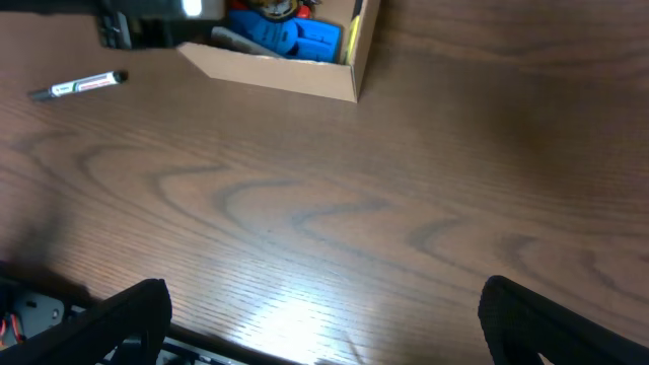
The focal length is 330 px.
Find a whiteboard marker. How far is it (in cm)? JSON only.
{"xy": [114, 77], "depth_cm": 42.2}
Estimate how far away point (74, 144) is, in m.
0.438
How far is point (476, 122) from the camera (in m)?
0.367
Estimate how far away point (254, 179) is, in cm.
39.7
